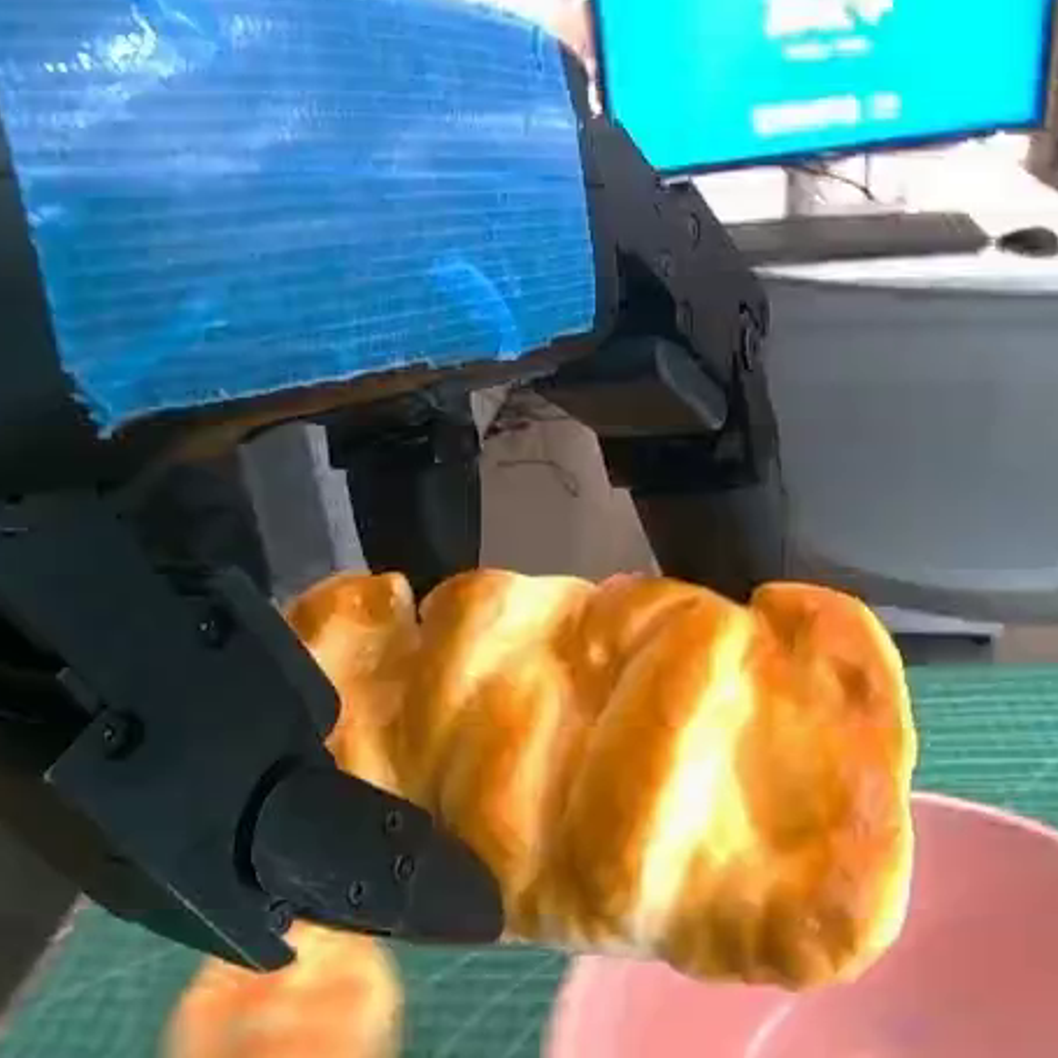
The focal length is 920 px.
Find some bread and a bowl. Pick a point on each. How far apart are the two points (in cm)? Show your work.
Bread: at (329, 1005), depth ≈ 30.2 cm
Bowl: at (1038, 947), depth ≈ 28.6 cm
Gap across the image ≈ 23.0 cm
Depth gap = 30.2 − 28.6 = 1.6 cm
Distance = √(gap across the image² + depth gap²) = √(23.0² + 1.6²) = 23.1 cm
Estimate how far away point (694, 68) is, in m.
1.122
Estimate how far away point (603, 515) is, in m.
2.264
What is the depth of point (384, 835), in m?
0.106
